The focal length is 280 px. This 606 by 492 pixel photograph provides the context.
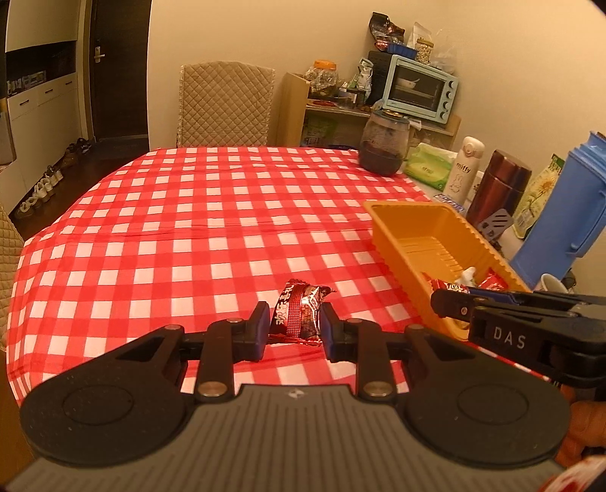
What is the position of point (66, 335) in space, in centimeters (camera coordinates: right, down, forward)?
(-27.6, 11.7, 24.4)

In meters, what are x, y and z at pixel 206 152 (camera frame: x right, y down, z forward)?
(-0.226, -0.222, 0.683)

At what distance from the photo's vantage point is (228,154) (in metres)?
0.689

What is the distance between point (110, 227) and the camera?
15.94 inches

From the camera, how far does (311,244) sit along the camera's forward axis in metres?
0.450

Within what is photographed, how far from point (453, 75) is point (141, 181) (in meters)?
1.623

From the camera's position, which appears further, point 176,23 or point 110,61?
point 110,61

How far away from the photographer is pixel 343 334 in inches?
3.97

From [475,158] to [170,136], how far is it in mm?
1424

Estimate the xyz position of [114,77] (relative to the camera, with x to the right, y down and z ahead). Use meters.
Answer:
(-1.908, -1.704, 2.173)

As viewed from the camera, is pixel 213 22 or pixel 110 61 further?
pixel 110 61

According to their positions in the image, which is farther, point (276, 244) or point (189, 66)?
point (189, 66)

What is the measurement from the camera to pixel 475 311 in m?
0.122

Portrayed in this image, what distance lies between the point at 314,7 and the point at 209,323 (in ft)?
5.071

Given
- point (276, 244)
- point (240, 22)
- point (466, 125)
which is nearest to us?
point (276, 244)

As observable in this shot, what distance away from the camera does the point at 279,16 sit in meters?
1.110

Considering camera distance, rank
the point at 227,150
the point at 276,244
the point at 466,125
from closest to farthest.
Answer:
the point at 276,244 < the point at 227,150 < the point at 466,125

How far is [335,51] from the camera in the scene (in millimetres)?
1277

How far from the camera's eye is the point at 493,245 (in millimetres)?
529

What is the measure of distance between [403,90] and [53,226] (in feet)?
4.909

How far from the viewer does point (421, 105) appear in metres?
1.283

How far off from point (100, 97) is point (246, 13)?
7.423ft

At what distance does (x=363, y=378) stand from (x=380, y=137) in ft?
2.297
